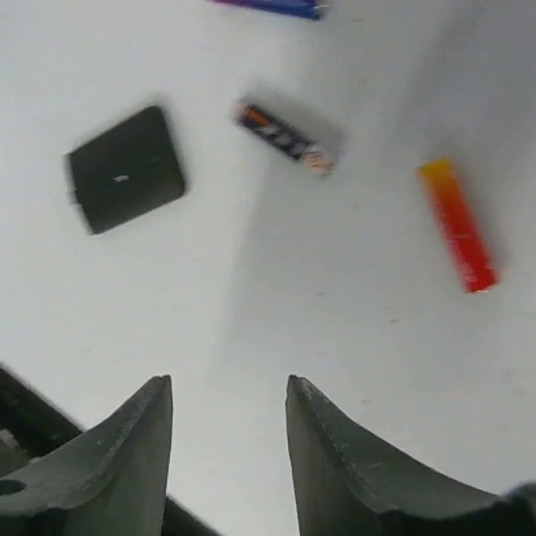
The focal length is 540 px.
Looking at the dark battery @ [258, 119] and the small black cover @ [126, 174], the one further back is the small black cover.
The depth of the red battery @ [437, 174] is 6 in.
